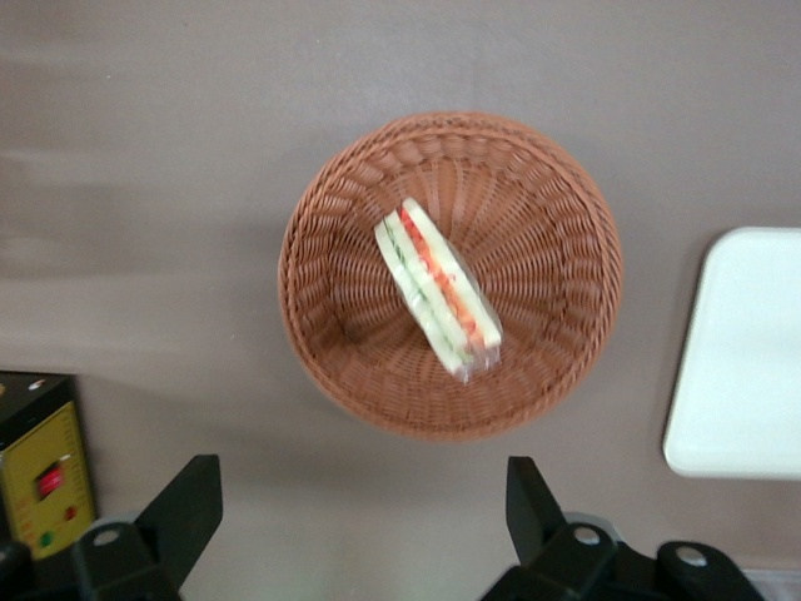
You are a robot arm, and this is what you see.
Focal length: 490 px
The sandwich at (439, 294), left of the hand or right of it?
Right, as far as I can tell.
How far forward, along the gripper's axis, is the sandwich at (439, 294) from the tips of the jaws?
Approx. 21.7 centimetres.
